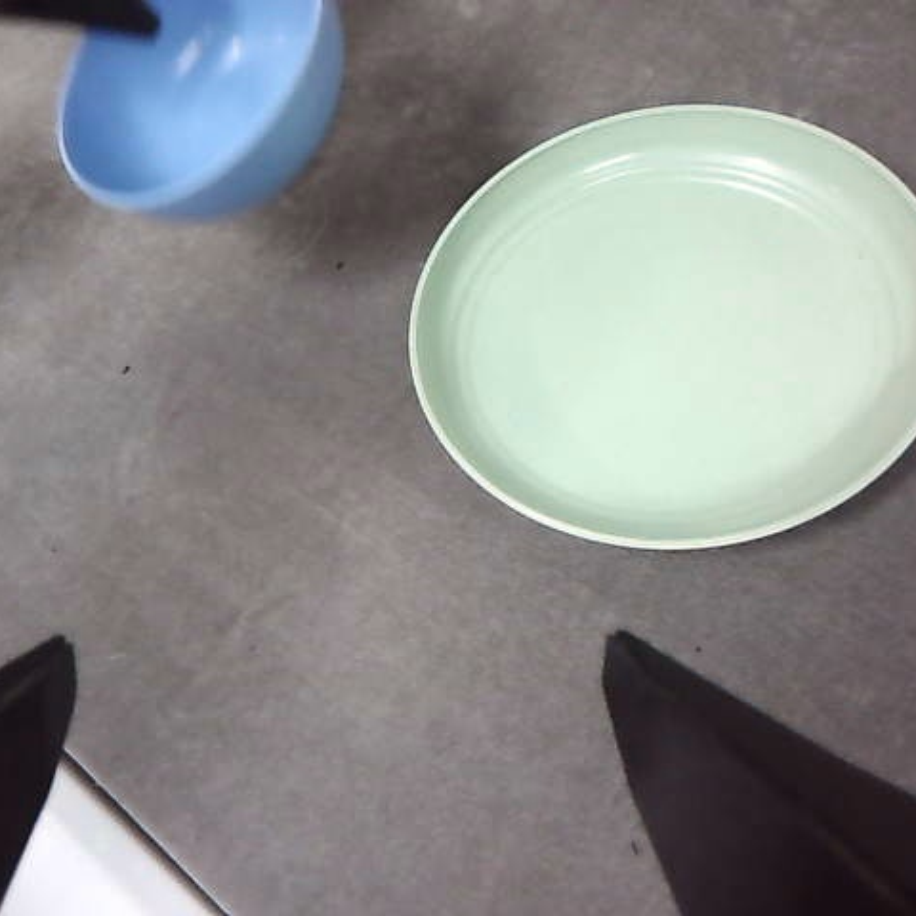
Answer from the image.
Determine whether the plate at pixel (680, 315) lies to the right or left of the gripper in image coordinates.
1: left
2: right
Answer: 2
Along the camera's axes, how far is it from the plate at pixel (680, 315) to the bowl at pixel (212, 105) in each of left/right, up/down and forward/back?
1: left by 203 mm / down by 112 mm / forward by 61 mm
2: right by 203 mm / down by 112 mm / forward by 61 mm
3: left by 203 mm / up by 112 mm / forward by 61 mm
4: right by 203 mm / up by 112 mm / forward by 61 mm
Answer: 3
